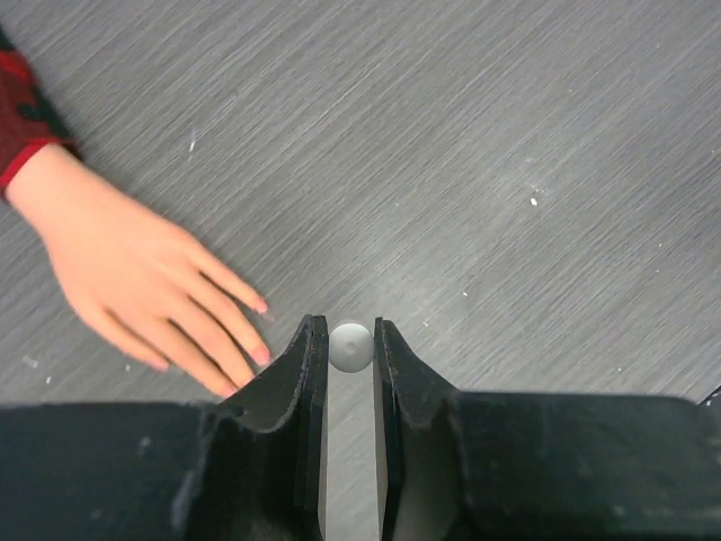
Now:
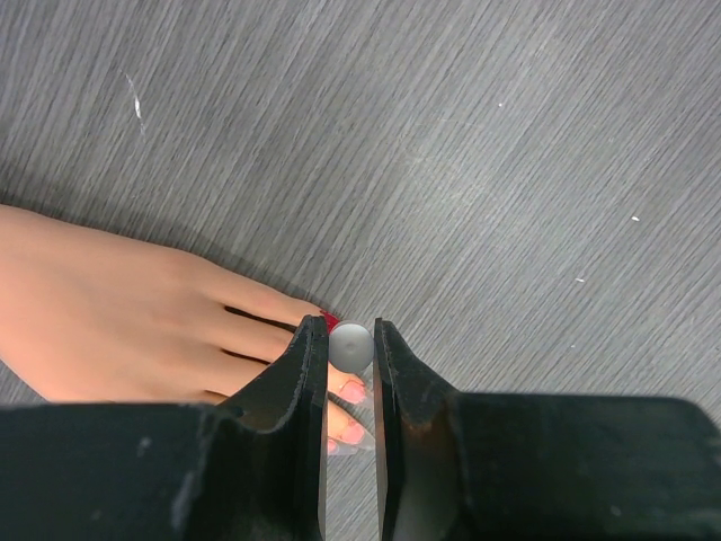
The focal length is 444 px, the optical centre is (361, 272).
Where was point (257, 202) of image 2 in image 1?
[241, 218]
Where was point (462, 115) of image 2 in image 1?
[374, 204]
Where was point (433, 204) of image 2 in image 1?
[345, 250]
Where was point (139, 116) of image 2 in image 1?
[190, 151]
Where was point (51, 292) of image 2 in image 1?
[102, 225]
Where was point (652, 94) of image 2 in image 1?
[484, 224]
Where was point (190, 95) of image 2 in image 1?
[224, 148]
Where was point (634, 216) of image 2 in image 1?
[465, 293]
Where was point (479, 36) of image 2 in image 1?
[393, 165]
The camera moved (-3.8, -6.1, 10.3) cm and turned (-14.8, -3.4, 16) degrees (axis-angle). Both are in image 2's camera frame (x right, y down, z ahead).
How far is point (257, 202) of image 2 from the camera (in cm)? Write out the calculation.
Match in image 1: (241, 218)
Lens distortion: small
Corrected for the turn = (241, 218) rotated by (14.8, 3.4, -16) degrees = (236, 133)
Parallax in y = 133 − 202 = -69 px
Pixels from centre = 133 − 272 = -139 px
Depth = (focal length × move down − pixels from centre × move ahead) ÷ parallax = (444 × (-6.1) − (-139) × 10.3) ÷ (-69) = (-2708.4 − (-1431.7)) ÷ (-69) = -1276.7 ÷ (-69) = 18.5 cm
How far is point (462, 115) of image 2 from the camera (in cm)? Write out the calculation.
Match in image 1: (374, 204)
Lens distortion: small
Corrected for the turn = (374, 204) rotated by (14.8, 3.4, -16) degrees = (365, 75)
Parallax in x = 365 − 462 = -97 px
Pixels from centre = 365 − 361 = 4 px
Depth = (focal length × move right − pixels from centre × move ahead) ÷ parallax = (444 × (-3.8) − 4 × 10.3) ÷ (-97) = (-1687.2 − 41.2) ÷ (-97) = -1728.4 ÷ (-97) = 17.8 cm
